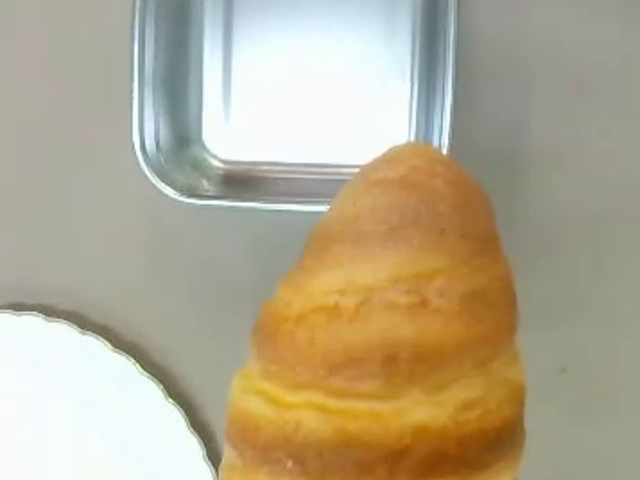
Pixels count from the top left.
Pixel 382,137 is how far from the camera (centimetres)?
approximately 30.2 centimetres
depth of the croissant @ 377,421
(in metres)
approximately 0.102 metres
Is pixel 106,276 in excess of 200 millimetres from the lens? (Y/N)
Y
